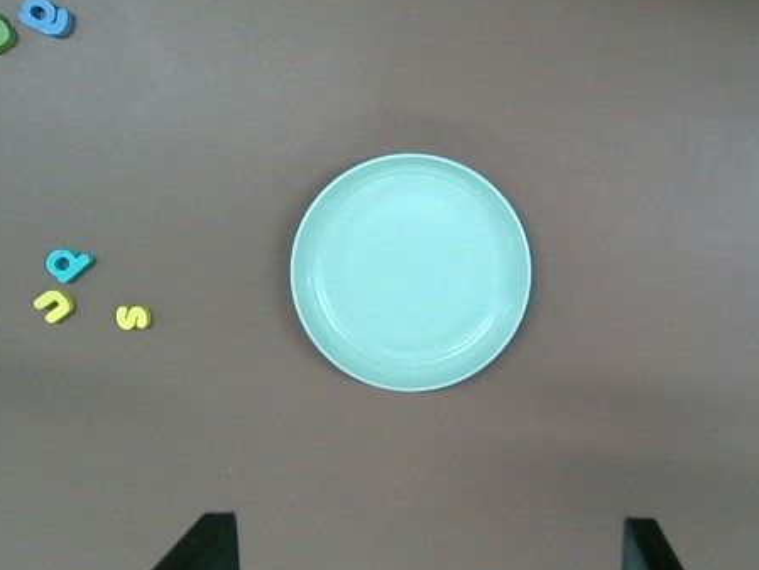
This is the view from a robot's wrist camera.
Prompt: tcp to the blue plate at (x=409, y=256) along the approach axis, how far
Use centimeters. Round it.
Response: 41

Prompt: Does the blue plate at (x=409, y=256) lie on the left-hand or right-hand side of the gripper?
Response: left

